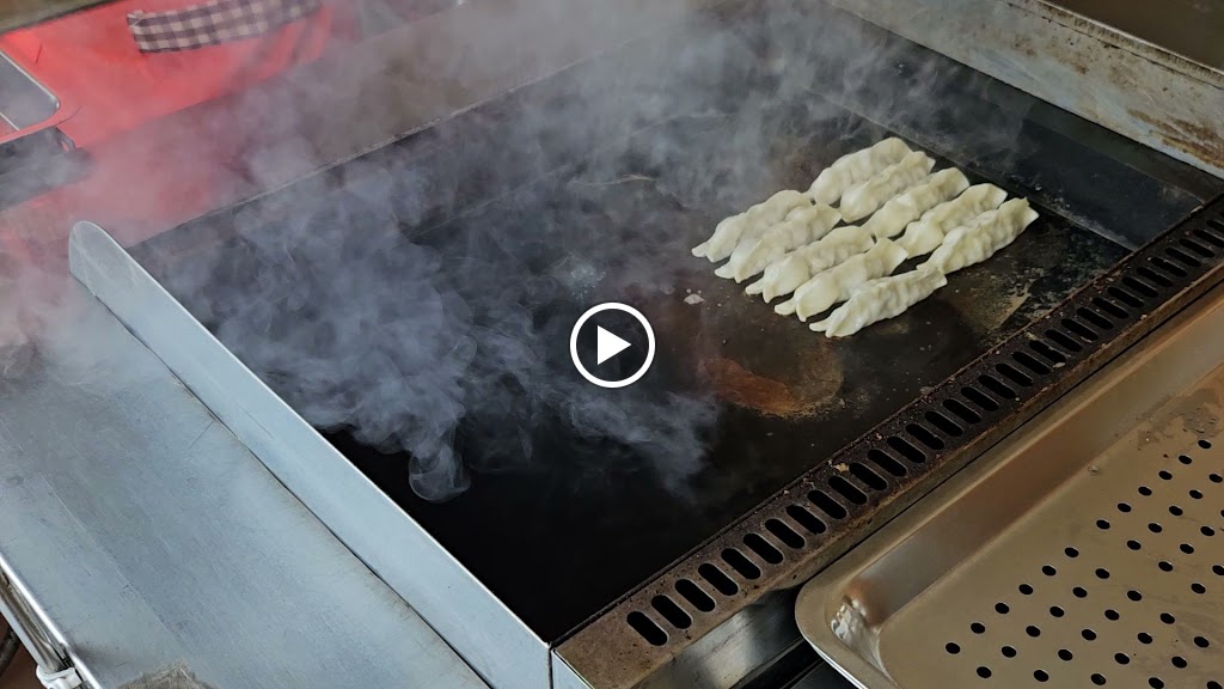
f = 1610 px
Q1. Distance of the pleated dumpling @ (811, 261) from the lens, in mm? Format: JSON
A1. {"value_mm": 1045}

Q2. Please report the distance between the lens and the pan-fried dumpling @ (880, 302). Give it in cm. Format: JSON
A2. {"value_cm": 100.3}

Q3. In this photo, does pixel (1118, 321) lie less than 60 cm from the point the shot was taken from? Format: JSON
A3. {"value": false}

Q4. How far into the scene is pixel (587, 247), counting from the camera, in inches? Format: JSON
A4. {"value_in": 41.5}

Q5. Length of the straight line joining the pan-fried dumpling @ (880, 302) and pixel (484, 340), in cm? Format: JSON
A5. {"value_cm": 24.7}

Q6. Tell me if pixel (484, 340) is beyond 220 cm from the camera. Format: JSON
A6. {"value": false}

